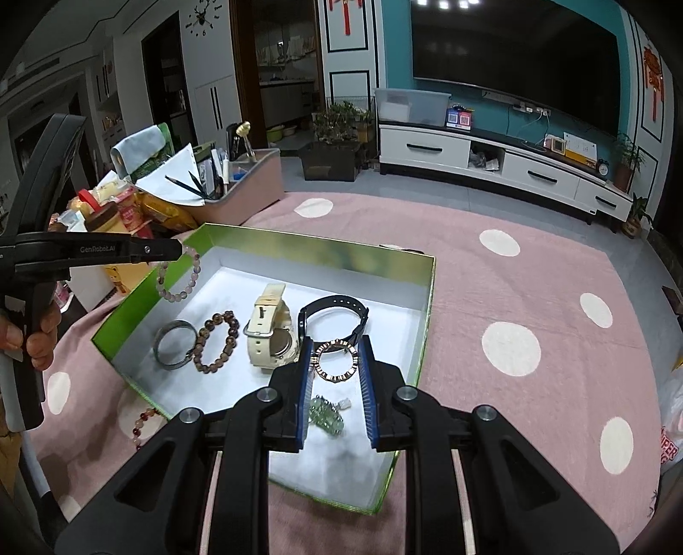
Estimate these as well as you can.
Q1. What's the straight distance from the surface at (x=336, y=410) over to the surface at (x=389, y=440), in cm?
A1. 14.0 cm.

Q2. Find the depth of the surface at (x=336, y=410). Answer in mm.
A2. 191 mm.

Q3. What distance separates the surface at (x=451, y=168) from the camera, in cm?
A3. 152.1 cm.

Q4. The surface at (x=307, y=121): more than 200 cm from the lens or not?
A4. Yes.

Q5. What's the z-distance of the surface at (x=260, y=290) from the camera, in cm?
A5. 31.0 cm.

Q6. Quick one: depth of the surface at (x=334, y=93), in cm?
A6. 171.9 cm.

